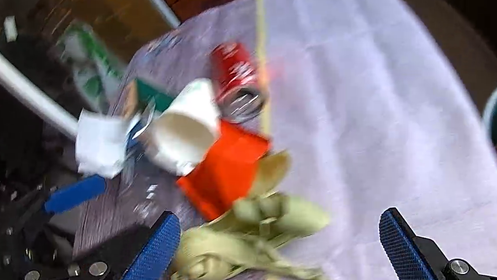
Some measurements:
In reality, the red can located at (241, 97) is 5.0 cm wide.
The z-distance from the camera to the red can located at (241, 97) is 28.3 cm.
